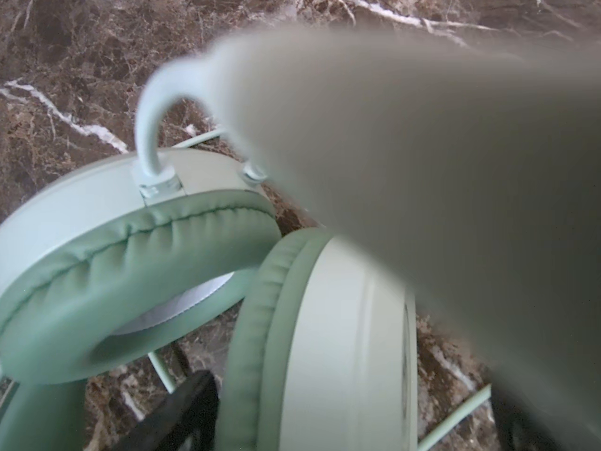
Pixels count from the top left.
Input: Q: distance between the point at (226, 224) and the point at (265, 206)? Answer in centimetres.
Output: I get 2.2 centimetres.
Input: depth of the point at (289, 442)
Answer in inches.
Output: It's about 3.0 inches away.
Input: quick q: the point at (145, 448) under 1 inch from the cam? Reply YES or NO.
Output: NO
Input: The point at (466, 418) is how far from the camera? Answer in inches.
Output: 5.8 inches, roughly.
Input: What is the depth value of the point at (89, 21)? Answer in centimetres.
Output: Depth: 26.9 centimetres.
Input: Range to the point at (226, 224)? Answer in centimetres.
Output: The depth is 11.2 centimetres.
